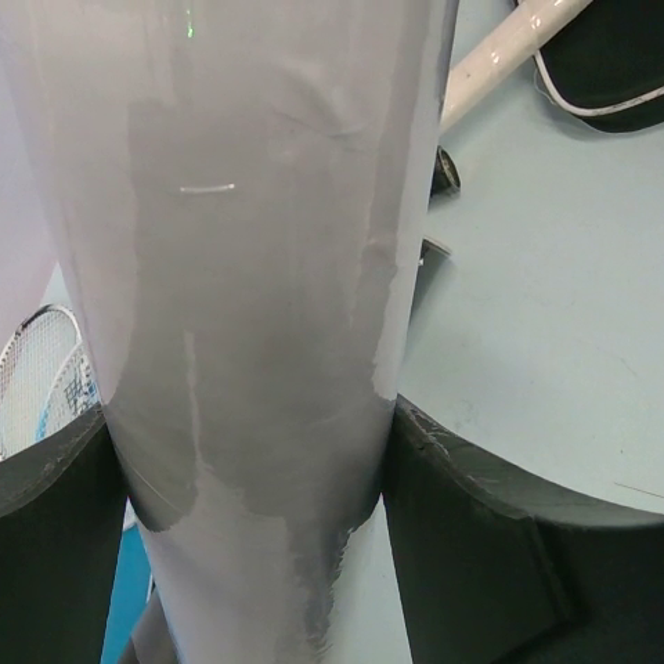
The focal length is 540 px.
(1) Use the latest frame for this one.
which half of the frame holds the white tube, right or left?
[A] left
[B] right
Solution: [A] left
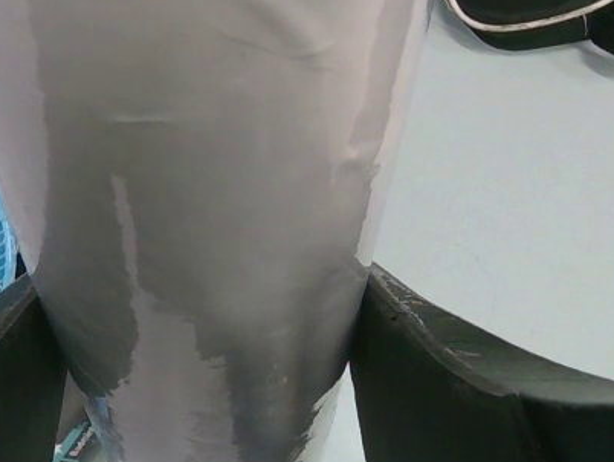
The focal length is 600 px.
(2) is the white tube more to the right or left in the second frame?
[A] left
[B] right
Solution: [A] left
